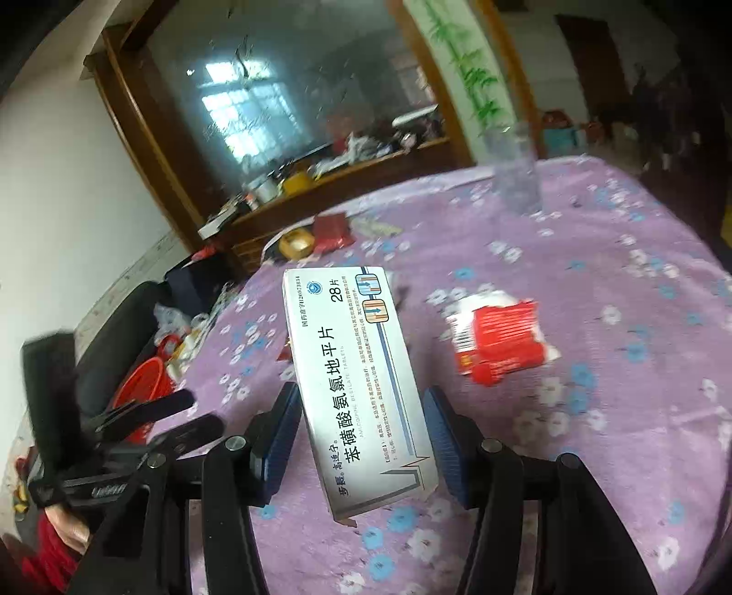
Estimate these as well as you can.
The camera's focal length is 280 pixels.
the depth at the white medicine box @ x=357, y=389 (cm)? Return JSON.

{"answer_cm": 10.8}

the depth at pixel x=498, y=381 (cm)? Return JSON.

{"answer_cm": 21.5}

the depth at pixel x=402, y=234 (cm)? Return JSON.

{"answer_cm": 49.8}

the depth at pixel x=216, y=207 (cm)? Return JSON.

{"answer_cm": 127.0}

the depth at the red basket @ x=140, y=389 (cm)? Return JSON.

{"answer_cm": 49.6}

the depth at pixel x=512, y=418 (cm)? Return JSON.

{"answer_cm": 18.7}

